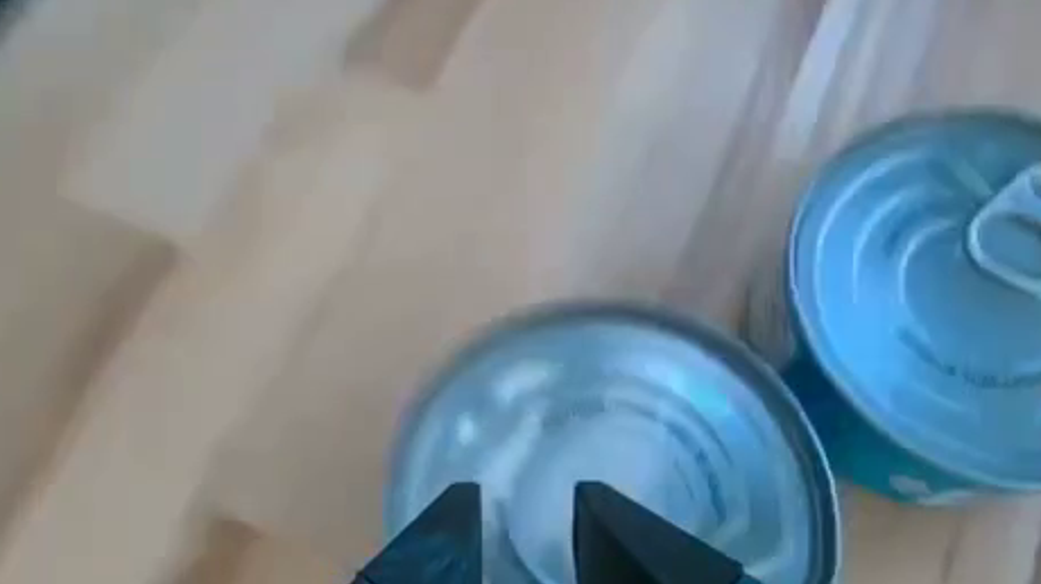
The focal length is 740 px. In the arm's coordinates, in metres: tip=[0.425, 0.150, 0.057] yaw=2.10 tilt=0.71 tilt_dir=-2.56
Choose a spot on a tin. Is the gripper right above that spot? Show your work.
Tin: pixel (981, 376)
Spot straight below the gripper: (534, 539)
Gap right in the picture: about 0.088 m
Gap up in the picture: about 0.031 m
Picture right, in the arm's axes = (cos(yaw), sin(yaw)) = (cos(2.10), sin(2.10)) = (-0.505, 0.863)
Picture up, in the arm's axes = (-sin(yaw), cos(yaw)) = (-0.863, -0.505)
Move = gap right * picture right + gap up * picture up = 0.088 * (-0.505, 0.863) + 0.031 * (-0.863, -0.505) = (-0.071, 0.060) m
Goal = tip + move = (0.425, 0.150) + (-0.071, 0.060) = (0.354, 0.210) m
Distance to move = sqrt((-0.071)^2 + 0.060^2) = 0.093 m
Lined up (within 0.02 m)? 0.093 >= 0.02, so no
